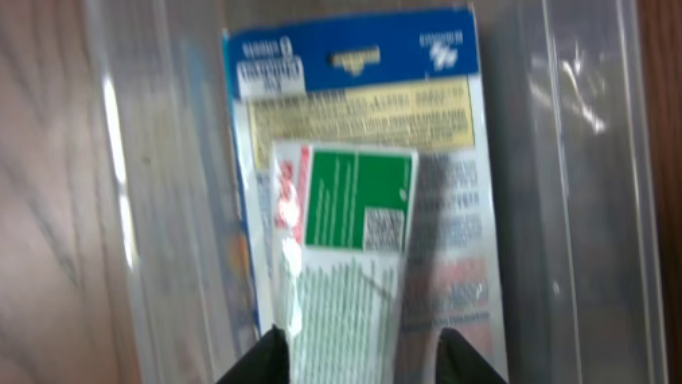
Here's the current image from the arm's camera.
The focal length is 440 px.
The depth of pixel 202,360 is 207 millimeters.
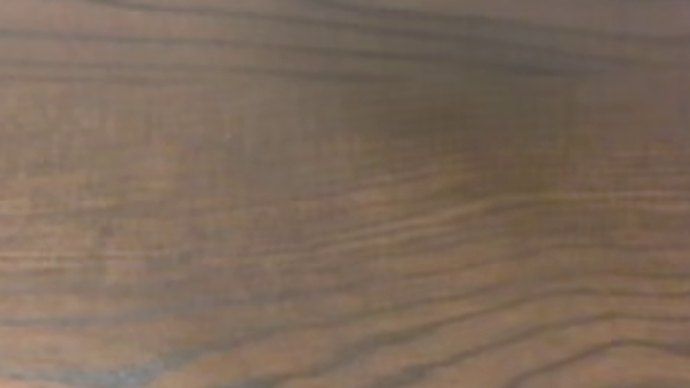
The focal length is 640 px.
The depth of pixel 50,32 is 372 millimeters.
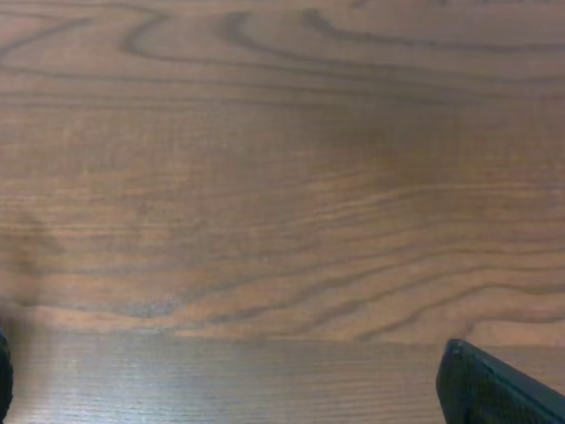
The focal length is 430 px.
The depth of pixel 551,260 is 354 millimeters.
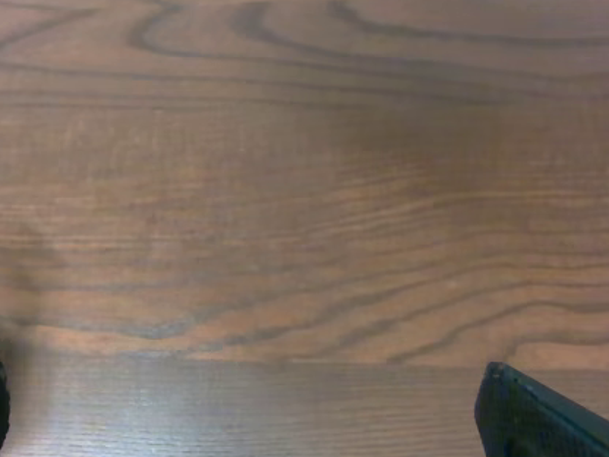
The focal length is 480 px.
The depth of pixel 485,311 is 344 millimeters.
